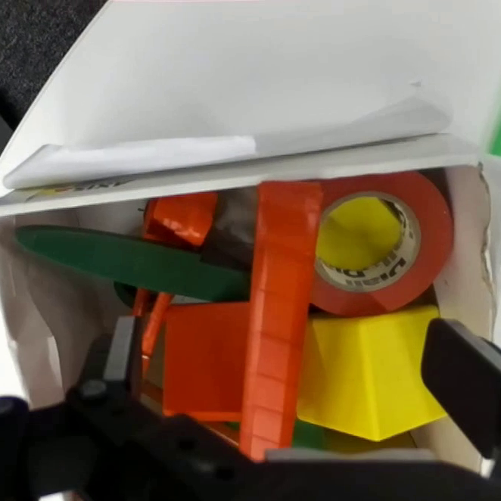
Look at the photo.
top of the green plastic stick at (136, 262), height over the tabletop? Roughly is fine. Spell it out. ten centimetres
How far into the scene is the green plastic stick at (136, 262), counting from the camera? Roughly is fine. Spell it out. twenty-one centimetres
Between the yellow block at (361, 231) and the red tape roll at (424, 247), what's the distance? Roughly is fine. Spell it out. three centimetres
